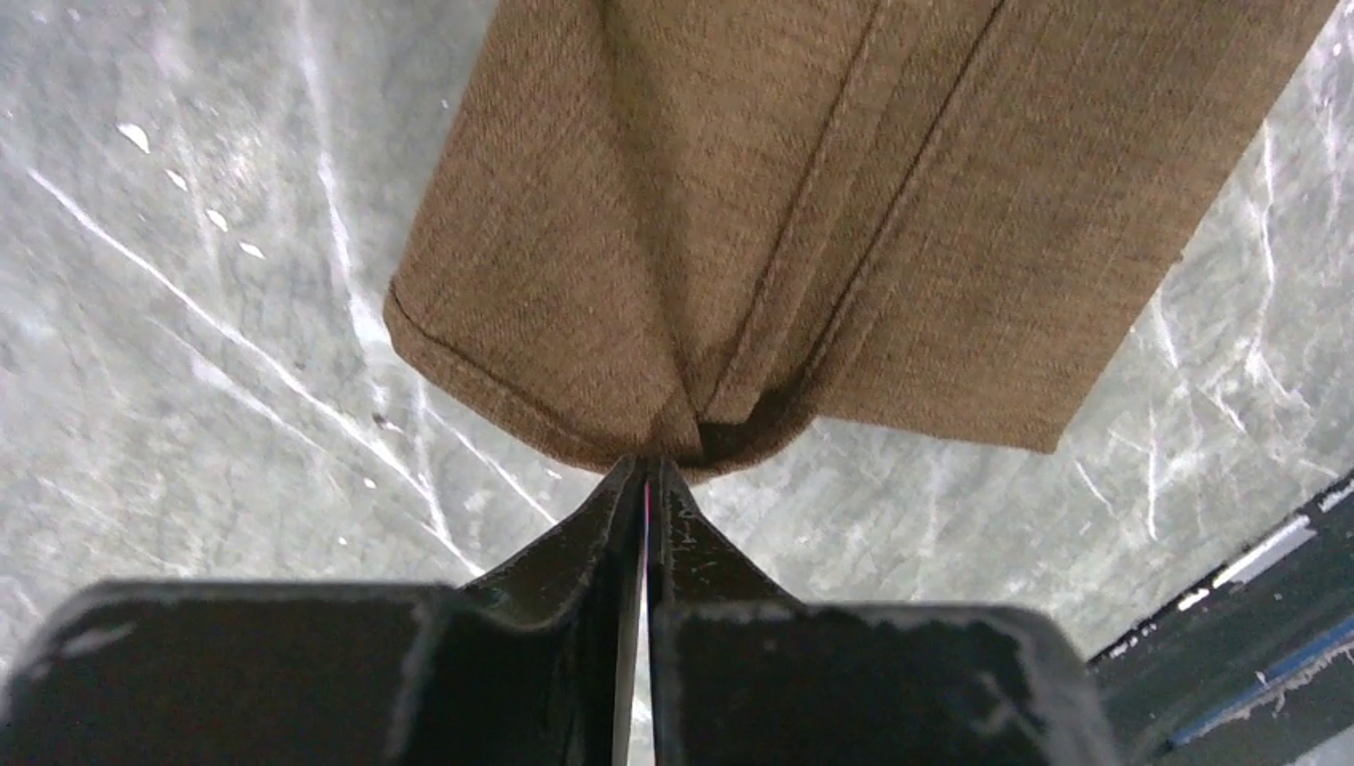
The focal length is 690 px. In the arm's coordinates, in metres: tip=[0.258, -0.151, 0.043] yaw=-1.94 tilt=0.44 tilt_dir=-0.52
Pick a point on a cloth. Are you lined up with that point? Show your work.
Cloth: pixel (792, 211)
Spot straight below the gripper: (643, 393)
Offset right in the picture: about 0.032 m
Offset up in the picture: about 0.051 m
Picture right, in the arm's axes = (cos(yaw), sin(yaw)) = (cos(-1.94), sin(-1.94)) = (-0.361, -0.933)
Picture up, in the arm's axes = (-sin(yaw), cos(yaw)) = (0.933, -0.361)
Move = offset right * picture right + offset up * picture up = 0.032 * (-0.361, -0.933) + 0.051 * (0.933, -0.361) = (0.036, -0.048) m
New position = tip + move = (0.258, -0.151) + (0.036, -0.048) = (0.294, -0.199) m
Distance to move = sqrt(0.036^2 + (-0.048)^2) = 0.060 m
Lined up (within 0.02 m)? 0.060 >= 0.02, so no
